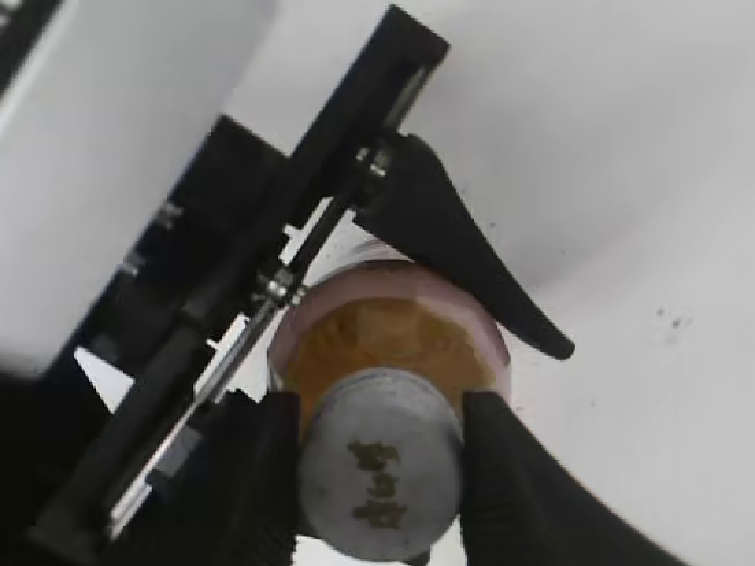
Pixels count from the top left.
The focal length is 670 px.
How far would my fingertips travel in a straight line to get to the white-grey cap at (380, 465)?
0.014m, roughly.
